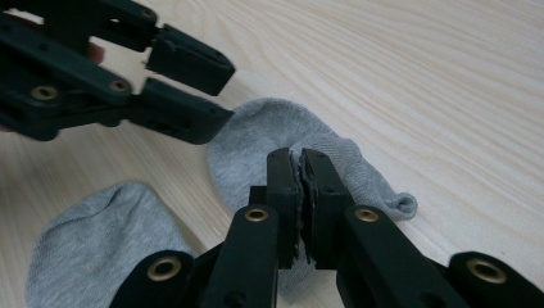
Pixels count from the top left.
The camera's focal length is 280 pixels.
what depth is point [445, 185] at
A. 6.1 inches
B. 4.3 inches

A. 6.1 inches

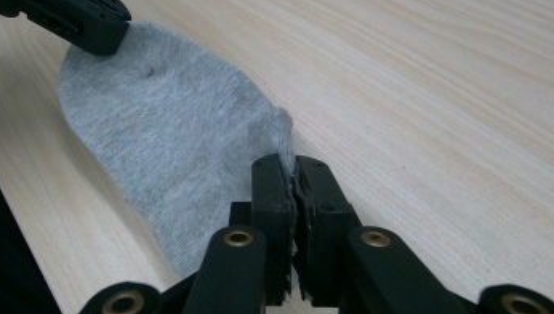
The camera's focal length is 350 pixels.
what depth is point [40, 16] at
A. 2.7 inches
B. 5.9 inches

B. 5.9 inches

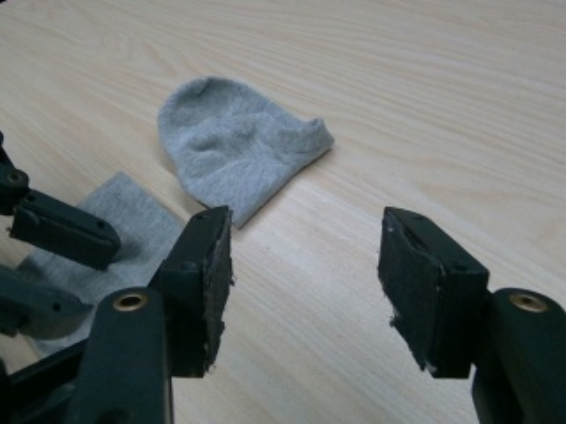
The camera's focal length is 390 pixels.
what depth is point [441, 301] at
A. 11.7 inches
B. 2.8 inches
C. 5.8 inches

B. 2.8 inches

